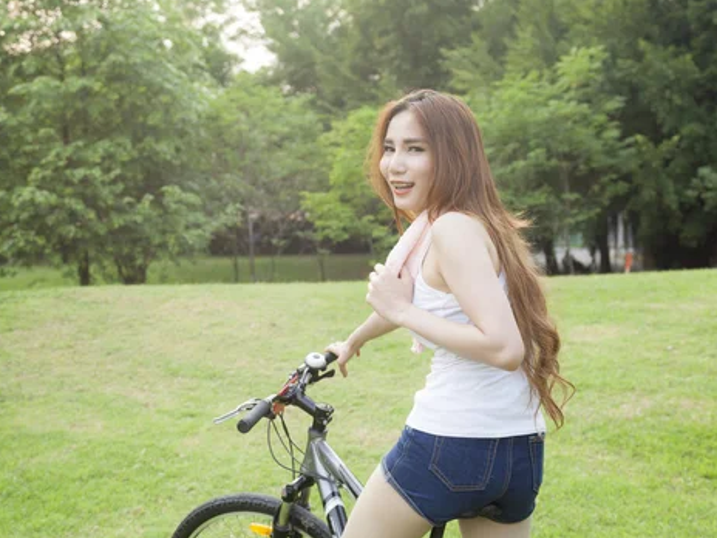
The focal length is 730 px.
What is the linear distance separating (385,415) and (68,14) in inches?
533

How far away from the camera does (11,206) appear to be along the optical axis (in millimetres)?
16194

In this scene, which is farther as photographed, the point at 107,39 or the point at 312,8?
the point at 312,8

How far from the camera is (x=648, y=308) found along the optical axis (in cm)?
885

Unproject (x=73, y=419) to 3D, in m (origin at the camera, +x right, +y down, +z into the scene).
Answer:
(-2.50, 1.32, 6.38)

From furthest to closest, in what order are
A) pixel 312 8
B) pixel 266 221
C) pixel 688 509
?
pixel 312 8
pixel 266 221
pixel 688 509

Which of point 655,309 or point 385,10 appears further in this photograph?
point 385,10

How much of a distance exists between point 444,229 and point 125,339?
783cm

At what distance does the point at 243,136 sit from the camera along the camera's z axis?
840 inches

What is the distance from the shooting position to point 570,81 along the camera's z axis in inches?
694

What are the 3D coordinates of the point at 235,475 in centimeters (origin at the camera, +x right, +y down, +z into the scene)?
(-85, 142, 500)

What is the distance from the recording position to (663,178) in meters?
18.9

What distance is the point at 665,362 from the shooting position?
6.81m

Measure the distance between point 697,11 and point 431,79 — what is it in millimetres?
9347

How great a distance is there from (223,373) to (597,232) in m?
16.6

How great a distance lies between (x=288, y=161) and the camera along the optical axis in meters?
21.5

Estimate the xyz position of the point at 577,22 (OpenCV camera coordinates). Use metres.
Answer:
(6.33, -7.13, 21.18)

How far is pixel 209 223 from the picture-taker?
1838cm

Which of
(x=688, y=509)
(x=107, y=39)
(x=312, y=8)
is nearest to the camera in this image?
(x=688, y=509)

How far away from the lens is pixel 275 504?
2273 mm

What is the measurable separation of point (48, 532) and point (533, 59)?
18.8 meters

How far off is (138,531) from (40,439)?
2101 mm

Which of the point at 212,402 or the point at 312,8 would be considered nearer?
the point at 212,402
